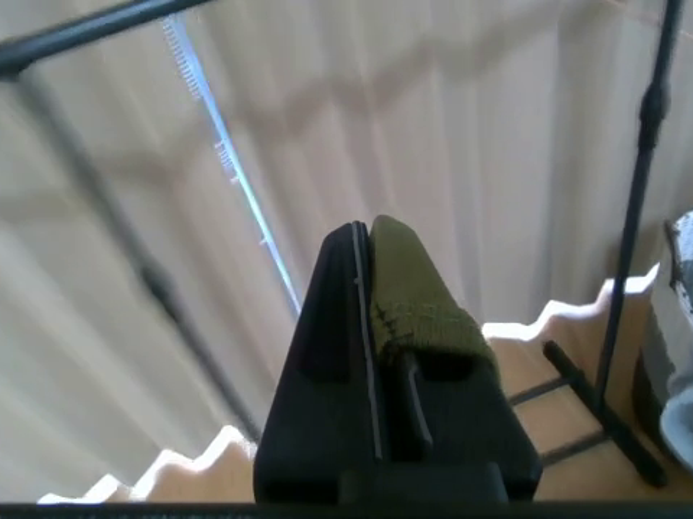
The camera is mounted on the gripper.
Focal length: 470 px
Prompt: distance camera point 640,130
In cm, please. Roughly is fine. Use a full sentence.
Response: The distance from the camera to point 640,130 is 67 centimeters.

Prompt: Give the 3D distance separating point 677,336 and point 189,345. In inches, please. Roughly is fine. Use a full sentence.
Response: Measured in 3D, the distance from point 677,336 to point 189,345 is 32 inches.

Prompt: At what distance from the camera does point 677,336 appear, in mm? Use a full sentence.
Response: The distance from the camera to point 677,336 is 827 millimeters.

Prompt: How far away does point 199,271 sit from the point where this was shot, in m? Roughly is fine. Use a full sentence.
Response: Point 199,271 appears at a camera distance of 0.95 meters.

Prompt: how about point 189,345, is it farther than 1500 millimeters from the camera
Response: Nope

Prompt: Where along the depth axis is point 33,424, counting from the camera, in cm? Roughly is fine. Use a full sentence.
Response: Along the camera's viewing axis, point 33,424 is 104 centimeters out.

